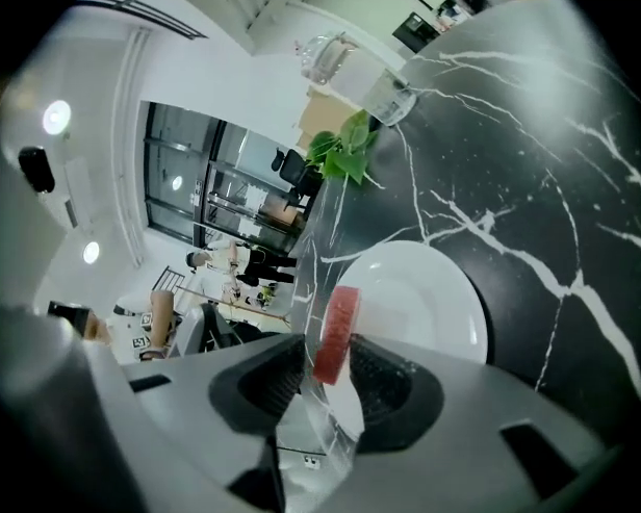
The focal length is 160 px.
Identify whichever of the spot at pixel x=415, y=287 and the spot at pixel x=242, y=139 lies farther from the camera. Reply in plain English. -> My answer is the spot at pixel x=242, y=139.
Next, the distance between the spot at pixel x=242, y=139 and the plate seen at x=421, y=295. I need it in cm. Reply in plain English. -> 360.2 cm
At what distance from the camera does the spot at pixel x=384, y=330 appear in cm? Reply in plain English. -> Close to 11.0 cm.
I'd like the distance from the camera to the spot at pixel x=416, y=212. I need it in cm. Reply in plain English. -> Around 12.1 cm.
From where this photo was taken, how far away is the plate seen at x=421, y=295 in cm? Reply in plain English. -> 9.1 cm or so.
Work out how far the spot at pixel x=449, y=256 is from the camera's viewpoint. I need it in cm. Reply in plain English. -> Roughly 8.3 cm from the viewpoint.
